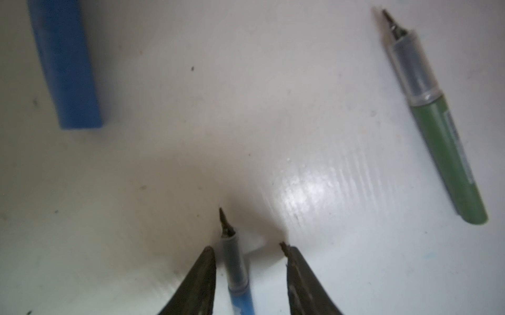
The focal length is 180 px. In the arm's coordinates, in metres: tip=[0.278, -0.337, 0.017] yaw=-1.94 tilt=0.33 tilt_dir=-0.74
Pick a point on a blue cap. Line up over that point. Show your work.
Blue cap: pixel (64, 65)
Spot straight below the gripper: (249, 251)
Offset right in the image ~ -0.071 m
Offset up in the image ~ 0.087 m
Image right, in the arm's axes = (cos(yaw), sin(yaw)) = (cos(-1.94), sin(-1.94)) = (-0.361, -0.933)
Image up, in the arm's axes = (-sin(yaw), cos(yaw)) = (0.933, -0.361)
Move = offset right * image right + offset up * image up = -0.071 * (-0.361, -0.933) + 0.087 * (0.933, -0.361) = (0.107, 0.035) m
Target = tip + move = (0.278, -0.337) + (0.107, 0.035) = (0.385, -0.302) m
Distance to move = sqrt(0.107**2 + 0.035**2) = 0.113 m
Lined up already (within 0.02 m)? 0.113 >= 0.02, so no
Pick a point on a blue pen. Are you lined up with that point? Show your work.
Blue pen: pixel (236, 272)
Spot straight below the gripper: (249, 251)
Offset right in the image ~ -0.008 m
Offset up in the image ~ -0.010 m
Image right, in the arm's axes = (cos(yaw), sin(yaw)) = (cos(-1.94), sin(-1.94)) = (-0.361, -0.933)
Image up, in the arm's axes = (-sin(yaw), cos(yaw)) = (0.933, -0.361)
Move = offset right * image right + offset up * image up = -0.008 * (-0.361, -0.933) + (-0.010) * (0.933, -0.361) = (-0.006, 0.011) m
Target = tip + move = (0.278, -0.337) + (-0.006, 0.011) = (0.272, -0.326) m
Distance to move = sqrt((-0.006)**2 + 0.011**2) = 0.013 m
Lined up (within 0.02 m)? 0.013 < 0.02, so yes
